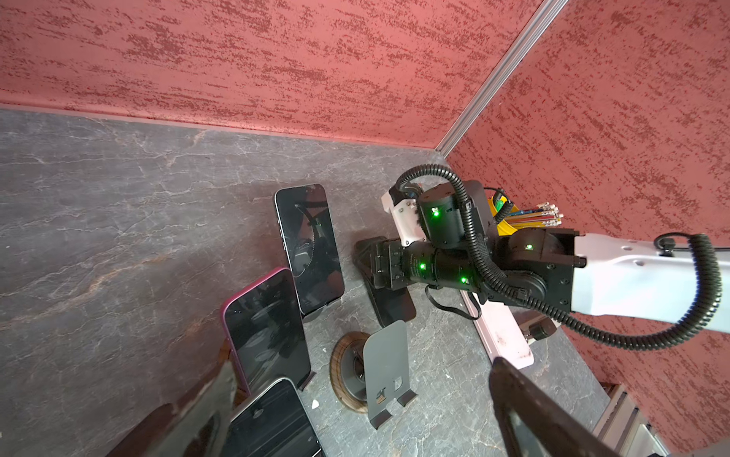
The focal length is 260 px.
**Question:** Judging from the image, how far is the spot at (x=332, y=347) from the stand located at (x=385, y=368), in inches? No need to be exact.
**Answer:** 4 in

**Question:** Tell me the distance from the viewpoint to the held phone located at (x=391, y=305). Use inches. No need to be exact.
**Answer:** 17 in

**Question:** What is the range offset of the spot at (x=664, y=367) behind the spot at (x=367, y=347), in inches? No need to be exact.
**Answer:** 9 in

**Question:** Would you say the stand located at (x=385, y=368) or the spot at (x=332, y=347) is farther from the camera?
**Answer:** the spot at (x=332, y=347)

